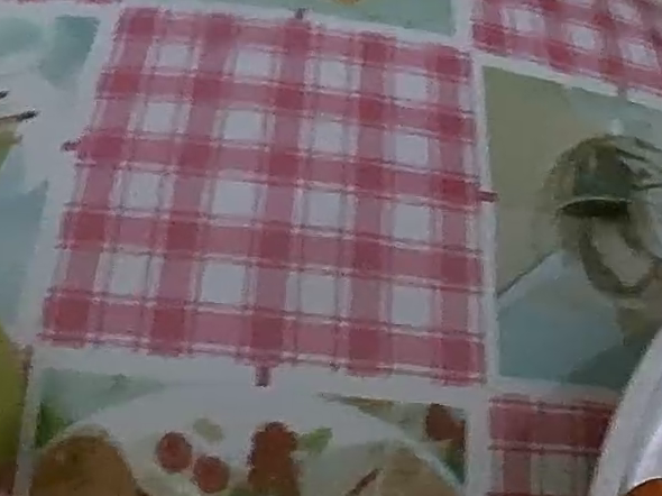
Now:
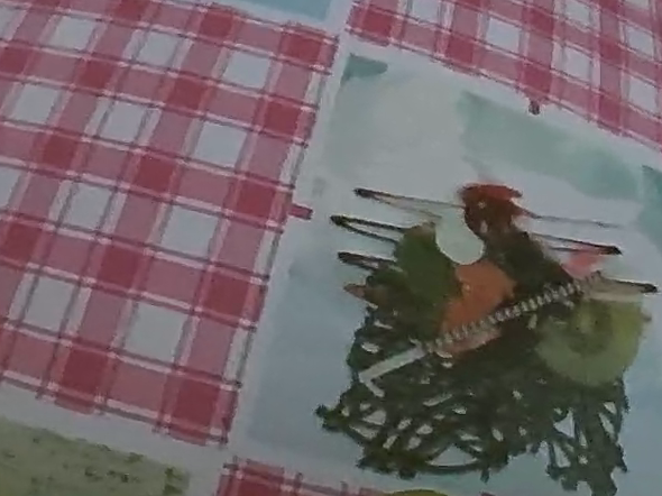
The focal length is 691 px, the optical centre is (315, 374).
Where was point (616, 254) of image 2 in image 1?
[2, 97]
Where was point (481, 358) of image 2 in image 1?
out of view
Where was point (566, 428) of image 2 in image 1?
out of view
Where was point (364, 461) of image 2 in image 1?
out of view
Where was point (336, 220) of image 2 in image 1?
out of view
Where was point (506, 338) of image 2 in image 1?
out of view
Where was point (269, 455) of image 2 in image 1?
out of view
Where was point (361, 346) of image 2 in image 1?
out of view
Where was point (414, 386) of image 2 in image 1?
out of view
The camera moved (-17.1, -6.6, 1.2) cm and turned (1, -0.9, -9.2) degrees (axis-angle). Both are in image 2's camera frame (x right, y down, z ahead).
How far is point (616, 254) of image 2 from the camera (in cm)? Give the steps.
Same point in image 1: (2, 97)
Lens distortion: too large to triangulate
Estimated depth ≈ 18.5 cm
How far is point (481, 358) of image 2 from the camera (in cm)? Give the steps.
Same point in image 1: out of view, so can't triangulate
Estimated depth ≈ 16.8 cm
